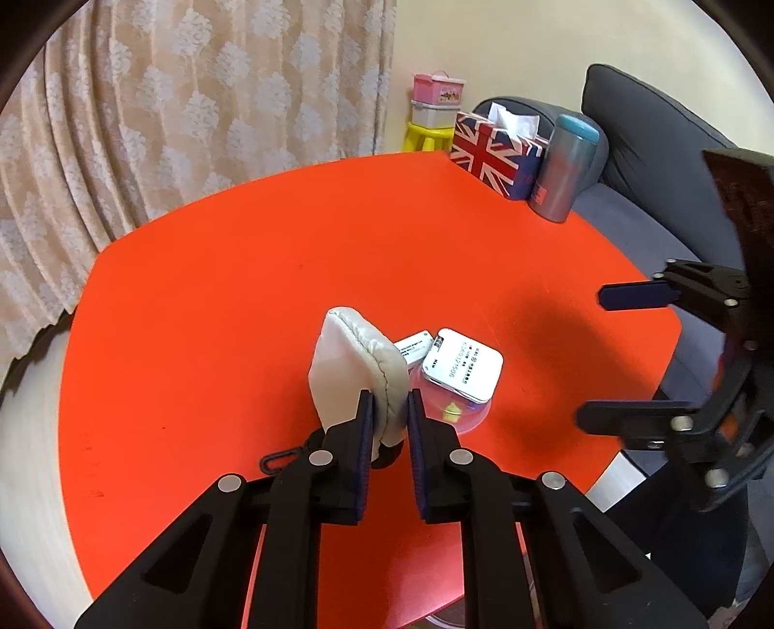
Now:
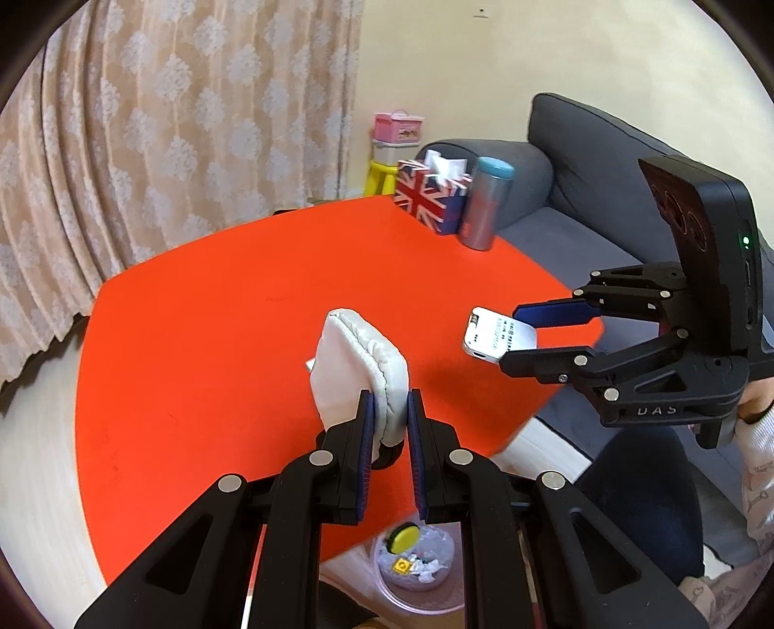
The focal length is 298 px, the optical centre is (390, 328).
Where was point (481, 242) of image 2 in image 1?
[557, 212]
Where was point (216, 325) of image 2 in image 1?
[230, 300]
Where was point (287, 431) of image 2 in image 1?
hidden
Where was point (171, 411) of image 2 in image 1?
[167, 423]
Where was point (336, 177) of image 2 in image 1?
[372, 137]
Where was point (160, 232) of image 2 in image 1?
[178, 194]
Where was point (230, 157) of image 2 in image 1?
[256, 113]
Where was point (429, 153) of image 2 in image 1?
[494, 106]
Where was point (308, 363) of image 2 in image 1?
hidden
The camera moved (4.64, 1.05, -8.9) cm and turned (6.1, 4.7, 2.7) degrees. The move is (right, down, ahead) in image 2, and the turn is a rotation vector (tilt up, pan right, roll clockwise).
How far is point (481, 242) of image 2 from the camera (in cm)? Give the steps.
In image 1: (557, 212)
Lens distortion: too large to triangulate
Depth ≈ 48.7 cm
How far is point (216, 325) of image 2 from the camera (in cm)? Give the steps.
In image 1: (230, 300)
Lens distortion: too large to triangulate
Depth ≈ 31.7 cm
